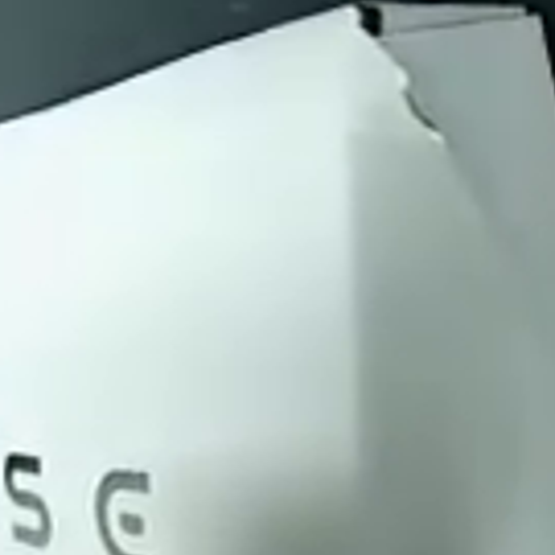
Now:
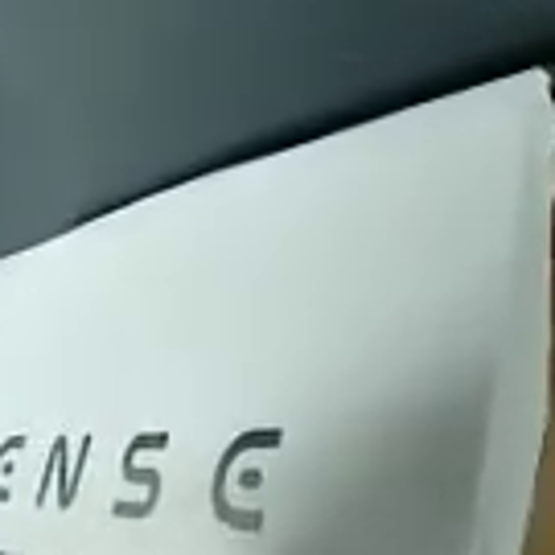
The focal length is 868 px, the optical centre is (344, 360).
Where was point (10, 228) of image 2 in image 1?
out of view
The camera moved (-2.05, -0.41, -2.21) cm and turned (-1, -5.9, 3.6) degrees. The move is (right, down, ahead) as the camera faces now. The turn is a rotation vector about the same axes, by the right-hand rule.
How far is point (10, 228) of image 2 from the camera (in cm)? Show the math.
Match in image 1: out of view, so can't triangulate
Estimated depth ≈ 30.4 cm
